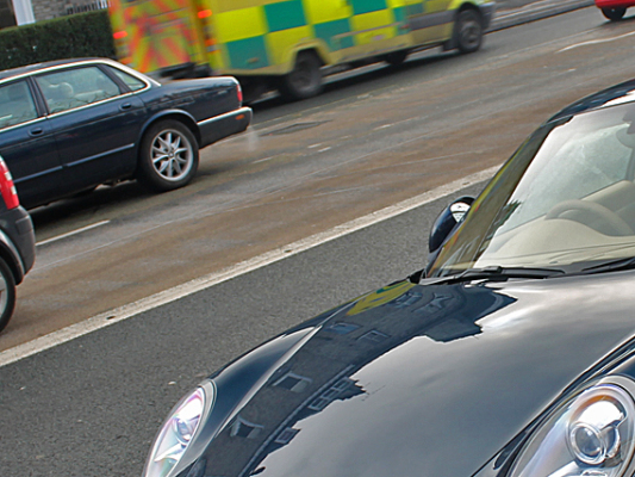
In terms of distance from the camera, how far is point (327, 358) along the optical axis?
3.74 meters

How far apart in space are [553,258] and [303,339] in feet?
2.70

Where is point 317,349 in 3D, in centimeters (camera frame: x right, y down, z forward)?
(0, 34, 385)

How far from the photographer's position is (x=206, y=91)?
14.8 meters

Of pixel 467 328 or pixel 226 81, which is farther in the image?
pixel 226 81

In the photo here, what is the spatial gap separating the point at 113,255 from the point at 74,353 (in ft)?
10.3

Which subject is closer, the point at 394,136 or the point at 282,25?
the point at 394,136

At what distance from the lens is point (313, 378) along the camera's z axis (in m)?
3.63

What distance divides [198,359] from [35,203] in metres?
6.90

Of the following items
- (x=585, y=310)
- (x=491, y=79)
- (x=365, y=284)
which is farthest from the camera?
(x=491, y=79)

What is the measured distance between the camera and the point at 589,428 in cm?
287

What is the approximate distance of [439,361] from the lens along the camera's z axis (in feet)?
11.1

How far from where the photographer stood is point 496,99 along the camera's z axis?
630 inches

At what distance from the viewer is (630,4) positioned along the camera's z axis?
24.8 m

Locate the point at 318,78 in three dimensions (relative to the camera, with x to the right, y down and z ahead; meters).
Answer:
(0.04, -2.64, 21.38)

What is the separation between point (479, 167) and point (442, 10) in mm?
11968

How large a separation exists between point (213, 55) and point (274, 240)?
10.7 meters

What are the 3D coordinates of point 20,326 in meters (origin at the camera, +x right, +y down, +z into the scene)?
(-1.99, 0.60, 8.87)

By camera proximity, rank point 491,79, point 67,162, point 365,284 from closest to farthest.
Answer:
point 365,284, point 67,162, point 491,79

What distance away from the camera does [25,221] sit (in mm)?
9257

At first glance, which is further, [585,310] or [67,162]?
[67,162]

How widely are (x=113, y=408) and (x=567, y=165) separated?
10.0 feet

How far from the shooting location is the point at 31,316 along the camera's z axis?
358 inches
